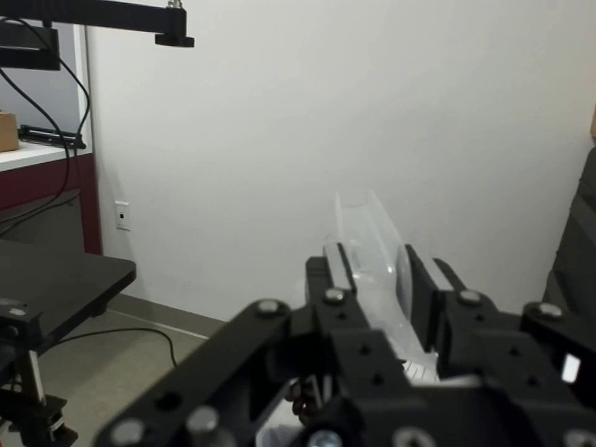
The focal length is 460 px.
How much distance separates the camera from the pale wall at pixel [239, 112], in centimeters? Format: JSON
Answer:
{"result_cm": 144}
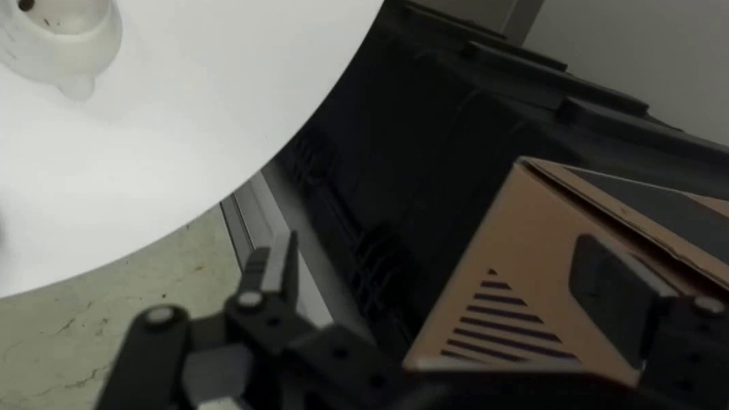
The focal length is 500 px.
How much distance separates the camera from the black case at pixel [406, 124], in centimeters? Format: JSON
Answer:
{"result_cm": 67}
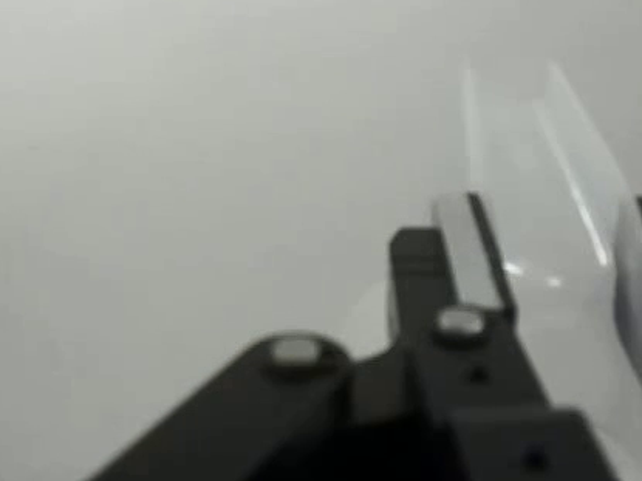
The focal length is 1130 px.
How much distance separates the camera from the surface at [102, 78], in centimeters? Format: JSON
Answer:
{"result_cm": 149}
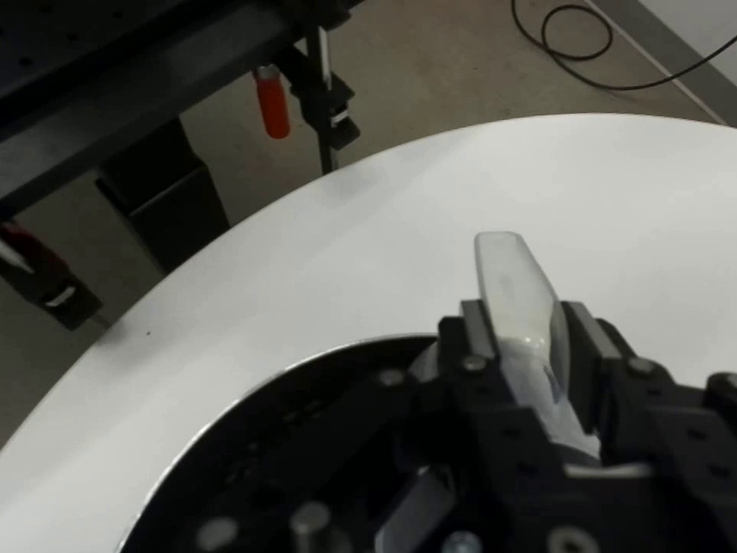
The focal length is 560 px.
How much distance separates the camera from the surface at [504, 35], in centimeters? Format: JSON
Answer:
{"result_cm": 144}
